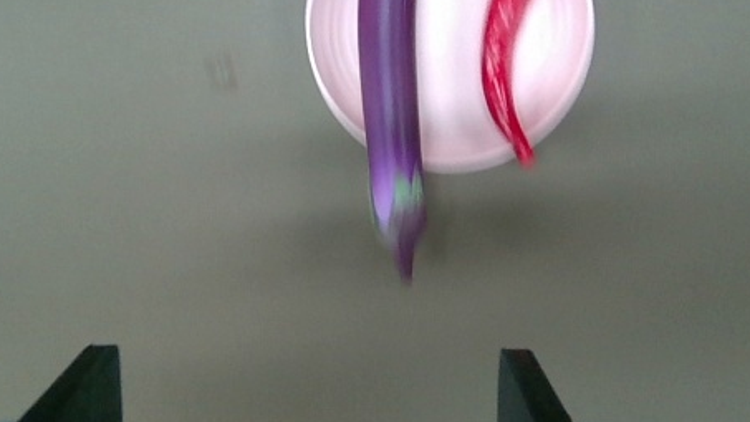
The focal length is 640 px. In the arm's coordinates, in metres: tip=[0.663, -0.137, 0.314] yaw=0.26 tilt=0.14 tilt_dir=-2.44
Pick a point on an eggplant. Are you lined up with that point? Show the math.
Eggplant: at (391, 70)
Spot straight below the gripper: (386, 155)
Gap right in the picture ≈ 0.003 m
Gap up in the picture ≈ 0.054 m
Picture right, in the arm's axes = (cos(yaw), sin(yaw)) = (cos(0.26), sin(0.26)) = (0.966, 0.257)
Picture up, in the arm's axes = (-sin(yaw), cos(yaw)) = (-0.257, 0.966)
Move = gap right × picture right + gap up × picture up = 0.003 × (0.966, 0.257) + 0.054 × (-0.257, 0.966) = (-0.011, 0.053) m
Target = tip + move = (0.663, -0.137) + (-0.011, 0.053) = (0.652, -0.084) m
Length of the move = √((-0.011)² + 0.053²) = 0.054 m
Lined up (within 0.02 m)? 0.054 ≥ 0.02, so no
